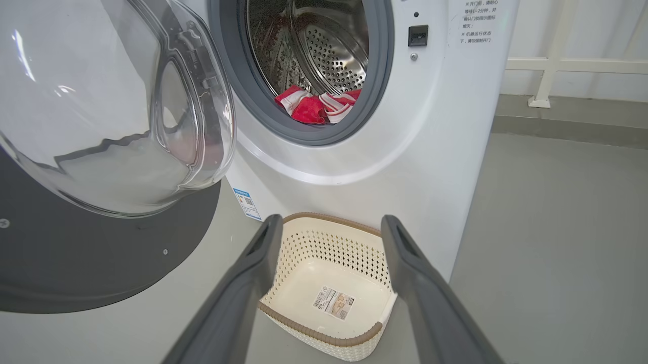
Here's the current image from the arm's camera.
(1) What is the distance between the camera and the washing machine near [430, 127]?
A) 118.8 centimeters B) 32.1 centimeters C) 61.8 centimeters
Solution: B
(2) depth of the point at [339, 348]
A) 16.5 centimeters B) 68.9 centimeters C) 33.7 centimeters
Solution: C
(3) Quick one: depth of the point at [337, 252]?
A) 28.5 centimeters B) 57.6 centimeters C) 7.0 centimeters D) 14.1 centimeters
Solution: B
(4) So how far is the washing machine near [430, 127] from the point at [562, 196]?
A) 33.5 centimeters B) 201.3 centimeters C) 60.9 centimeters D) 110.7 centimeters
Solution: C
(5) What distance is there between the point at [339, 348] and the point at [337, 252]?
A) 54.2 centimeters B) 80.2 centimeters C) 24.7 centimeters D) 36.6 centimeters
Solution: C
